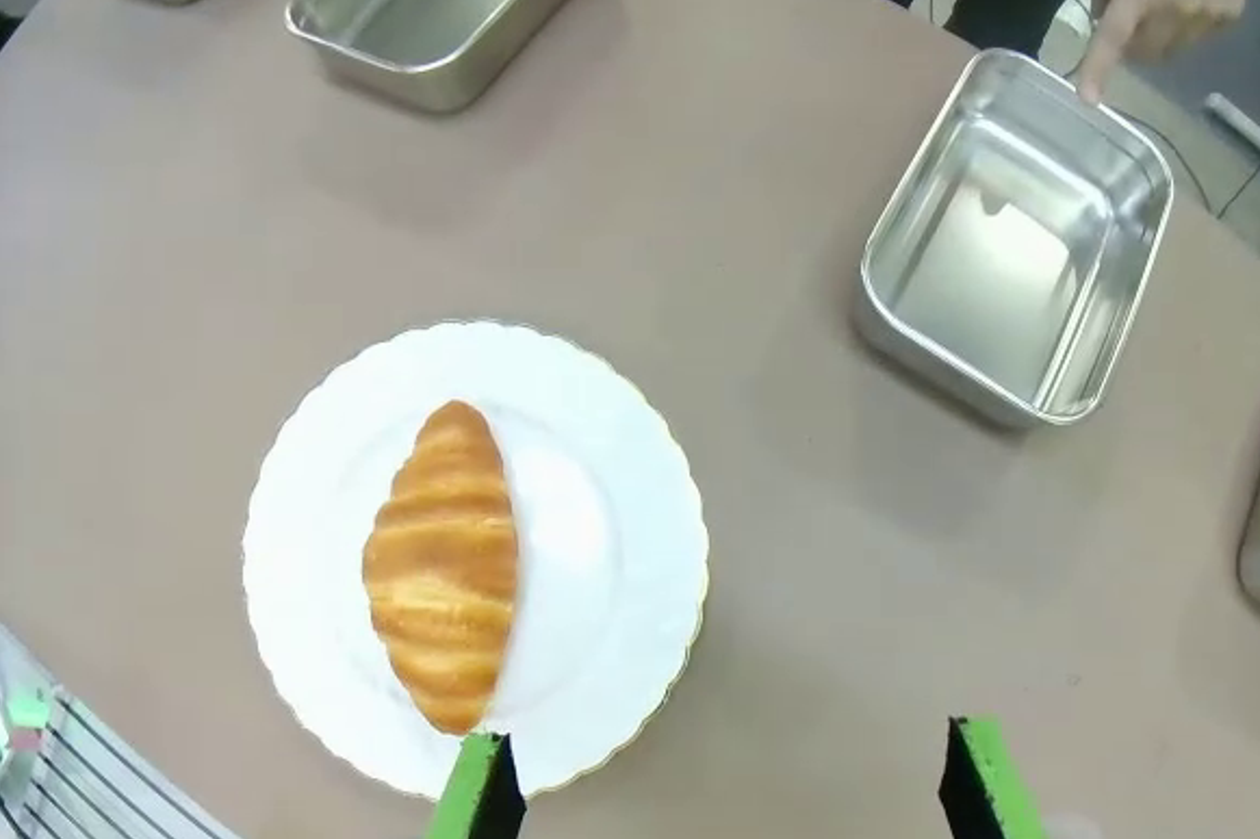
How long is the bread seen at <443, 564> at its longest point, in centimeters? No need to be exact. -> 14 centimeters.
Give your best guess for how wide the bread seen at <443, 564> is. [centimeters] No need to be exact. -> Around 7 centimeters, I'd say.
Would you say the bread seen at <443, 564> or the container seen at <1016, 265> is farther from the camera? -> The container lies farther out.
Along the viewing direction, how far away is the white plate seen at <623, 644>, in centimeters? No need to be exact. -> 35 centimeters or so.
How far are the container seen at <1016, 265> and the white plate seen at <623, 644> from each other, in centimeters? No need to be exact. -> approx 28 centimeters
